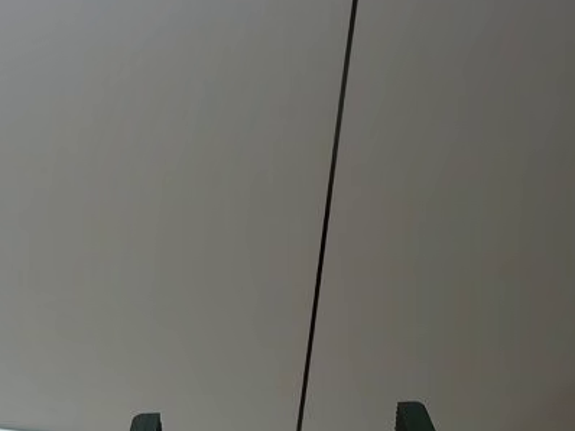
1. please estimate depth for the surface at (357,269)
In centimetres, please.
The surface at (357,269) sits about 49.9 centimetres away.
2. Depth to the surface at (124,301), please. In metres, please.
Maybe 0.504 metres.
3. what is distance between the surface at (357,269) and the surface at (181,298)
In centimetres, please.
approx 15.9 centimetres
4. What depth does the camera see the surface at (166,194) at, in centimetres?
Maybe 48.8 centimetres.
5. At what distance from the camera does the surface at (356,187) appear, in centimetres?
48.6 centimetres, roughly.
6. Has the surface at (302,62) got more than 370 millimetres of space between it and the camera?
yes
